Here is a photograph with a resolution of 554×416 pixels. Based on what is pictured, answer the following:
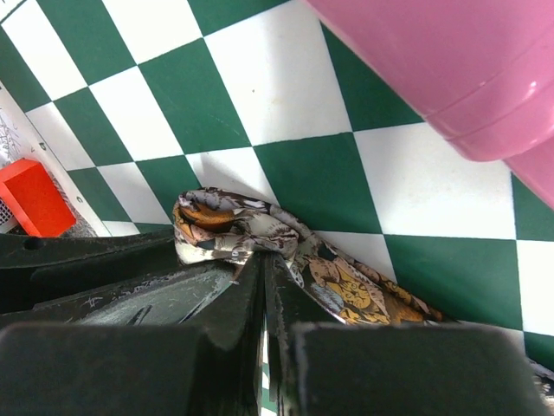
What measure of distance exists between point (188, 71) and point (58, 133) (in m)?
0.113

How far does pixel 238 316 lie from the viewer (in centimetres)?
8.1

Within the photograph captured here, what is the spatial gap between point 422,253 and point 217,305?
69 millimetres

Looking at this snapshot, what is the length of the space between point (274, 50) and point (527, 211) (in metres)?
0.079

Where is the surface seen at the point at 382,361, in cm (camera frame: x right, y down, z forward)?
(0.9, 1.3, 3.1)

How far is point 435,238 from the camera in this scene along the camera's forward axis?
115 millimetres

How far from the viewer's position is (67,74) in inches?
6.29

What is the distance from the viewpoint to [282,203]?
140 mm

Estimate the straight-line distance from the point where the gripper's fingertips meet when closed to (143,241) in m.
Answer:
0.055

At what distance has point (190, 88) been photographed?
12.9 cm

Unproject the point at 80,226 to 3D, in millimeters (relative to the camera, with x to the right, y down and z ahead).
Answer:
(-141, 13, 264)

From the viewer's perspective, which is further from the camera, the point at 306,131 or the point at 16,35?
the point at 16,35

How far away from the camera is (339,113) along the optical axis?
0.105 meters

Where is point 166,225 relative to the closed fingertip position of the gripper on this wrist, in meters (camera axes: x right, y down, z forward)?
(-0.054, -0.011, 0.048)

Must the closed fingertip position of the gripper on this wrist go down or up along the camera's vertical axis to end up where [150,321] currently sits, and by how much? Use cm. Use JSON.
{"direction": "down", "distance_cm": 2.7}

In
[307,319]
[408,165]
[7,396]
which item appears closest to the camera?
[7,396]

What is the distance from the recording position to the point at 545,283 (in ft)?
0.345

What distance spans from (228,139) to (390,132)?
0.193ft

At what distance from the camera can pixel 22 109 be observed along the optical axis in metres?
0.200

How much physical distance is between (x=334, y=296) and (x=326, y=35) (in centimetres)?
8.4

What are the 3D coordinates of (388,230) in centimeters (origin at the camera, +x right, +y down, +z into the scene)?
(3.6, 0.7, 12.2)

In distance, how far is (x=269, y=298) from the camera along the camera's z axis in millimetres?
96

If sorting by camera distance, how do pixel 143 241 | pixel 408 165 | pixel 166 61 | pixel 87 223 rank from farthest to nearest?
pixel 87 223
pixel 143 241
pixel 166 61
pixel 408 165

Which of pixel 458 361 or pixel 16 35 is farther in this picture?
pixel 16 35

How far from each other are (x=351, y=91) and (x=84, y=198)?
19.1 cm

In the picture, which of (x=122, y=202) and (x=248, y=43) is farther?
(x=122, y=202)

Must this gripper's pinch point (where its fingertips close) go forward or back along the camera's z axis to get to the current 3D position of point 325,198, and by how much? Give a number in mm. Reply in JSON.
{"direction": "back", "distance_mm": 21}
